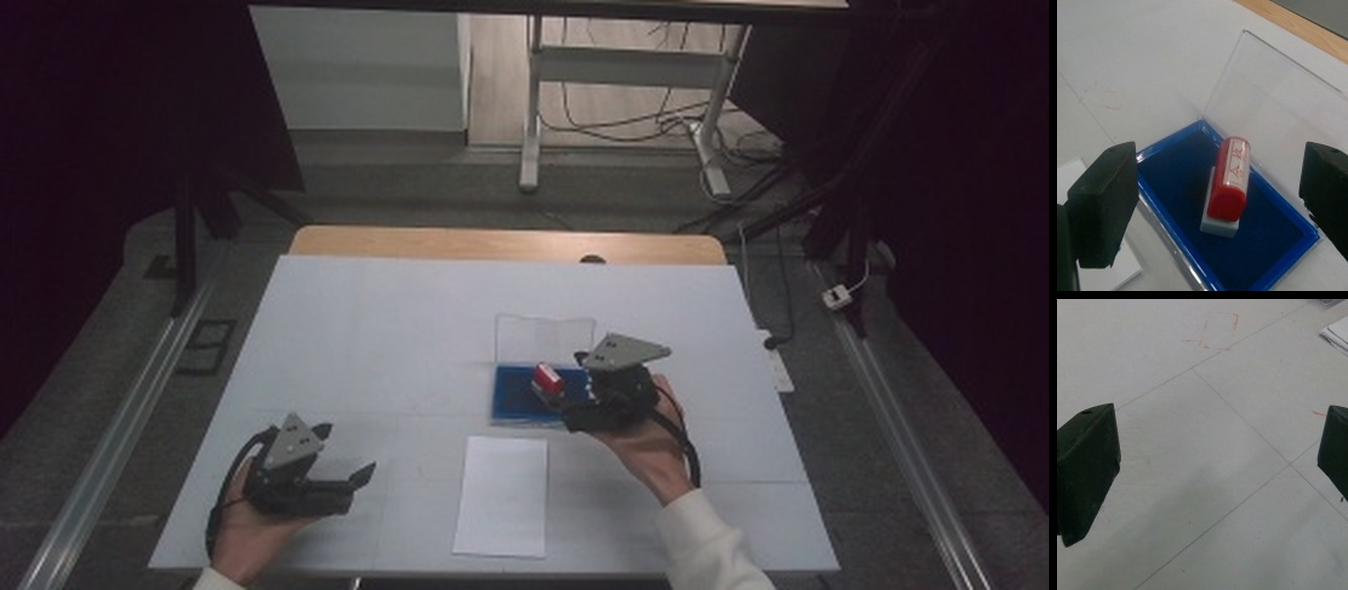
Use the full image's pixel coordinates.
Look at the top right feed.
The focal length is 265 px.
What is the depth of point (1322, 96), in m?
0.175
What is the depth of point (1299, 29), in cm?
41.9
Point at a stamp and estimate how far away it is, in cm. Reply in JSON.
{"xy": [1228, 178], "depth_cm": 14.6}
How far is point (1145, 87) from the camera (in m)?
0.284
